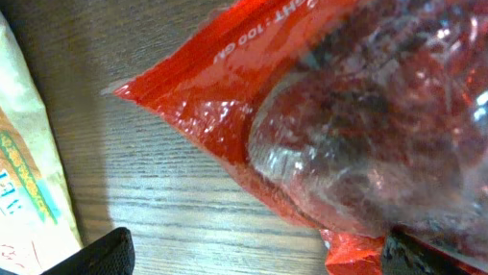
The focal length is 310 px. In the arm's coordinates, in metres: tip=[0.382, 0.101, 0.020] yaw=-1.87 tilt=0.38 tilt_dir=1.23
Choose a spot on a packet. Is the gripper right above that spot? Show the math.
Packet: at (14, 232)
Spot straight below the gripper: (278, 203)
Offset right in the image ≈ -0.126 m
Offset up in the image ≈ -0.037 m
Image right, in the arm's axes = (cos(yaw), sin(yaw)) = (cos(-1.87), sin(-1.87)) = (-0.295, -0.956)
Image up, in the arm's axes = (-sin(yaw), cos(yaw)) = (0.956, -0.295)
Move = offset right × image right + offset up × image up = -0.126 × (-0.295, -0.956) + (-0.037) × (0.956, -0.295) = (0.002, 0.131) m
Goal = tip + move = (0.382, 0.101) + (0.002, 0.131) = (0.384, 0.232) m
Distance to move = √(0.002² + 0.131²) = 0.131 m
Lined up (within 0.02 m)? 0.131 ≥ 0.02, so no
